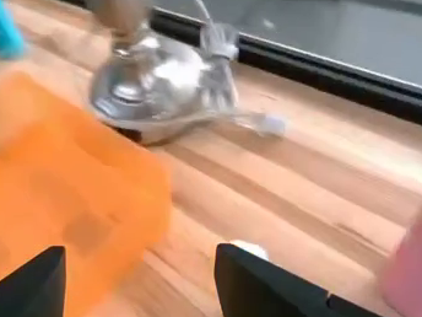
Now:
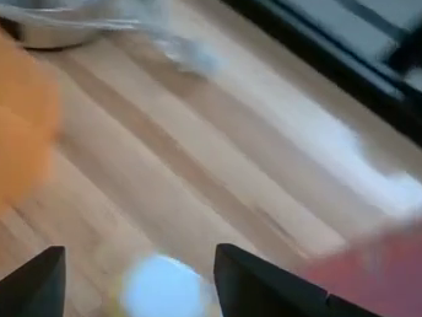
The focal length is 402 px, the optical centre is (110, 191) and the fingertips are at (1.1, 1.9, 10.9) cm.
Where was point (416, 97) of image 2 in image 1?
out of view
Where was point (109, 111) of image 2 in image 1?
[209, 174]
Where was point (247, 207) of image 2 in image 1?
[327, 223]
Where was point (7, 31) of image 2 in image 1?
[129, 137]
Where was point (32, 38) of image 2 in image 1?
[146, 138]
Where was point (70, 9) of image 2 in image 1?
[169, 113]
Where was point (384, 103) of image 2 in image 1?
out of view
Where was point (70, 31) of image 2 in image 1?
[171, 127]
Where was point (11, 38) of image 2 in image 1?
[132, 141]
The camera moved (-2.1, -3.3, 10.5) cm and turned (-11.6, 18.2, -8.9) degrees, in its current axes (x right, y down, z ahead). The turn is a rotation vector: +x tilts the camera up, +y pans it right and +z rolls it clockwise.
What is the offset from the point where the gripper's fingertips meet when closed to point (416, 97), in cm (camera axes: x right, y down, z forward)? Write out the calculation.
Match in image 1: out of view, so can't triangulate
Depth: about 26.8 cm
Right of the camera: about 20.7 cm
Down from the camera: about -6.3 cm
From the fingertips = (right, down, depth) - fingertips = (20.7, -6.3, 26.8) - (1.1, 1.9, 10.9) = (19.6, -8.2, 15.9) cm
Between the fingers? no
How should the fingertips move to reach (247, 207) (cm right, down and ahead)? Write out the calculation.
Match in image 1: (327, 223)
Lens distortion: small
Without the rotation = (327, 223) rotated by (11.6, -18.2, 8.9) degrees = (181, 162)
Disparity in x = 181 - 247 = -66 px
Pixels from centre = 181 - 110 = 71 px
Depth = (focal length * move right - pixels from centre * move ahead) / disparity = (402 * (-2.1) - 71 * 10.5) / (-66) = (-844.2 - 745.5) / (-66) = -1589.7 / (-66) = 24.1 cm
Right of the camera = (x - centre x) * depth / focal length = (247 - 110) * 24.1 / 402 = 8.2 cm
Down from the camera = (y - centre y) * depth / focal length = (207 - 191) * 24.1 / 402 = 1.0 cm
From the fingertips = (right, down, depth) - fingertips = (8.2, 1.0, 24.1) - (1.1, 1.9, 10.9) = (7.1, -0.9, 13.2) cm
Between the fingers? no
